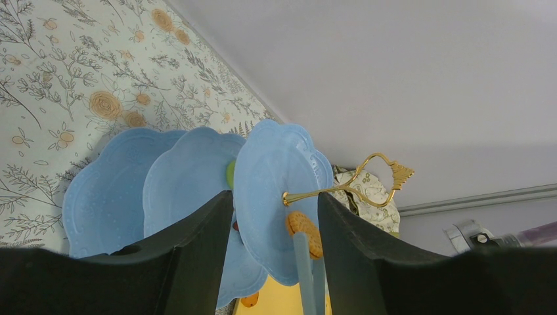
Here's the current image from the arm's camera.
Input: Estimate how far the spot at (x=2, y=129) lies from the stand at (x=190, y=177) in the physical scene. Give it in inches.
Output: 7 in.
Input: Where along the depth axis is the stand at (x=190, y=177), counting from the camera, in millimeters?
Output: 311 mm.
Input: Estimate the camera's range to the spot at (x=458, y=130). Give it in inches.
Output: 26 in.
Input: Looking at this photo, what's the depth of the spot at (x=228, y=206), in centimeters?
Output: 13 cm.
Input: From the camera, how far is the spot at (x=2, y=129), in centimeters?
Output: 28 cm.
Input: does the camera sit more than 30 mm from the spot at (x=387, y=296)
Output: Yes.
